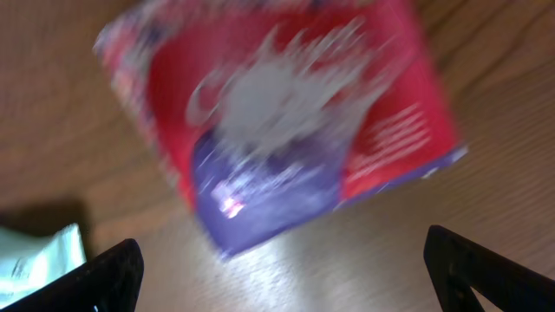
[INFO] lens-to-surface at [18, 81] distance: 17 centimetres
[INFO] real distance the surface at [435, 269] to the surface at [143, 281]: 19 centimetres
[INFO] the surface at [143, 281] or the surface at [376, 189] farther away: The surface at [143, 281]
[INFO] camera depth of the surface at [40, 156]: 18 centimetres
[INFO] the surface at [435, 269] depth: 9 centimetres
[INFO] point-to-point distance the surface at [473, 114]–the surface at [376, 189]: 10 centimetres
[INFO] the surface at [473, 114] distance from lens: 18 centimetres
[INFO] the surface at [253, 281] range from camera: 20 centimetres
